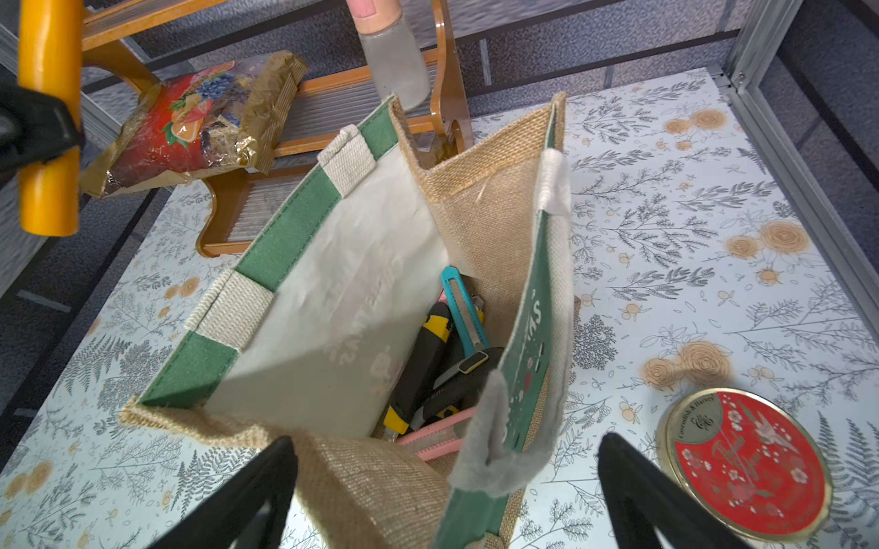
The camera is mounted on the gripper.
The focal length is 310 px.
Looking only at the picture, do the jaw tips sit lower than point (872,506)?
No.
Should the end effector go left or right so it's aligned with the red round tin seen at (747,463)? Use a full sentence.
Relative to my fingers, the red round tin seen at (747,463) is on my right.
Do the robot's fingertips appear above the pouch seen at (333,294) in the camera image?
No.
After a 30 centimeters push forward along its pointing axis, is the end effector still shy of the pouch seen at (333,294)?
no
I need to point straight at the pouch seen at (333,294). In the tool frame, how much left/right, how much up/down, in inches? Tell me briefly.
Move 3.7 inches to the left and 1.5 inches down.
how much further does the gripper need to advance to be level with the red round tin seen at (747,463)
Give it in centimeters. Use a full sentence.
For the fingertips to be even with the red round tin seen at (747,463), the arm must advance 9.1 centimeters.
